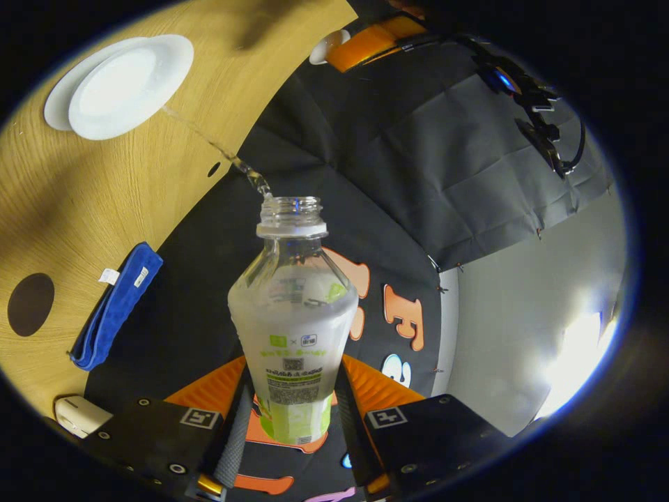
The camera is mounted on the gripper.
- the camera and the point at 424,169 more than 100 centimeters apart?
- No.
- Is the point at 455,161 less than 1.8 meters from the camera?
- Yes.
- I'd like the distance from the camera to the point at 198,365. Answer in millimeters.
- I'd say 342 millimeters.
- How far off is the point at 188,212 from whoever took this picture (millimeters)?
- That's 505 millimeters.
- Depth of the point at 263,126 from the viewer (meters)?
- The camera is 0.621 meters from the point at 263,126.
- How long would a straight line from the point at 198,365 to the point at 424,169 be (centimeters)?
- Estimated: 104.8 centimeters.
